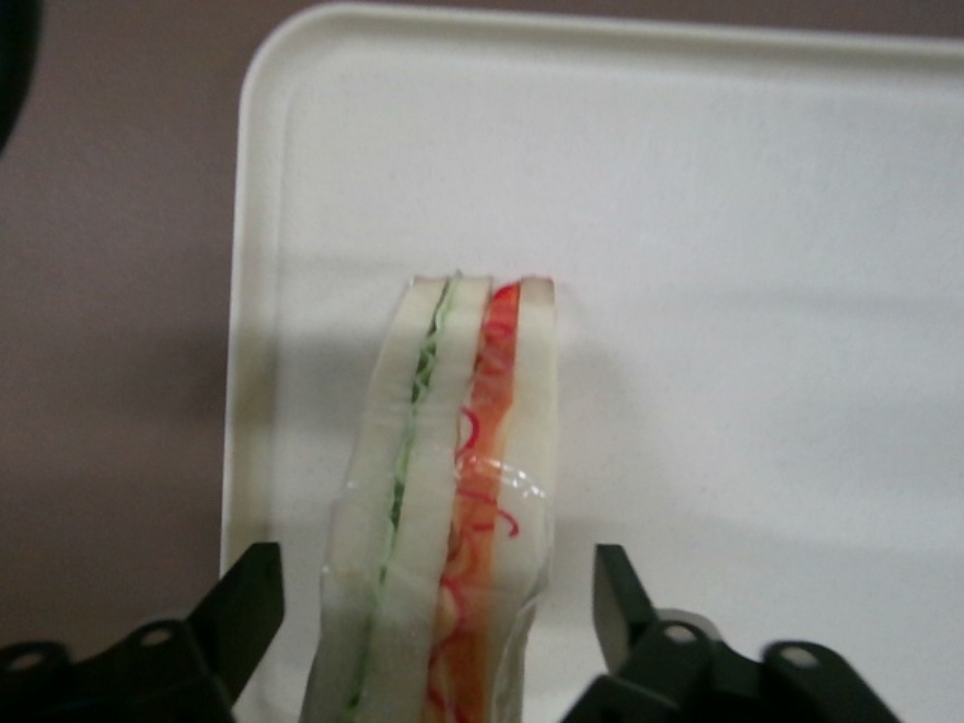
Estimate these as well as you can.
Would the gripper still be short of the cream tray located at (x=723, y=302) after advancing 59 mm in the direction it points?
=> No
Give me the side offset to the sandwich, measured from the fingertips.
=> 2 mm right
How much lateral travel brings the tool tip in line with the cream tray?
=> 92 mm right
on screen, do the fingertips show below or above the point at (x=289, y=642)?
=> Above
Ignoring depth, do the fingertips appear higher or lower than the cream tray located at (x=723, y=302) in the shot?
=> Lower
